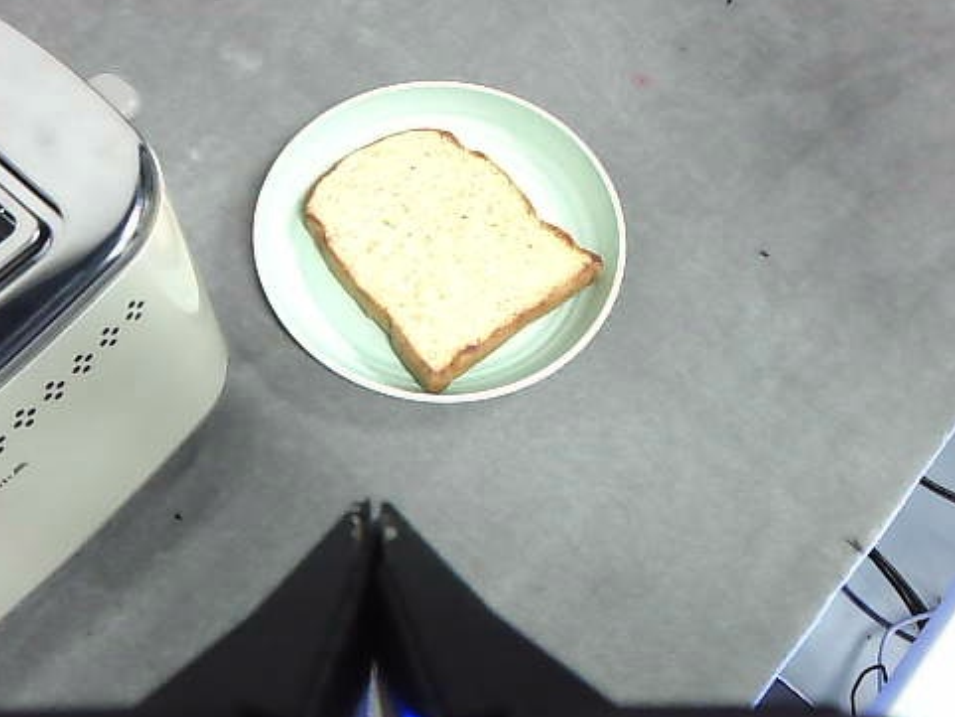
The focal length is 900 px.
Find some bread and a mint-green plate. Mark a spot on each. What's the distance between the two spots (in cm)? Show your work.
Bread: at (421, 225), depth ≈ 49.7 cm
Mint-green plate: at (548, 161), depth ≈ 52.4 cm
Offset in the image plane ≈ 8.5 cm
Depth offset = 52.4 - 49.7 = 2.7 cm
Straight-line distance = √(offset in the image plane² + depth offset²) = √(8.5² + 2.7²) = 8.9 cm
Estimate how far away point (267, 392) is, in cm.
47.3
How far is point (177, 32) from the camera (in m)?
0.571
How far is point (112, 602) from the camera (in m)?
0.434
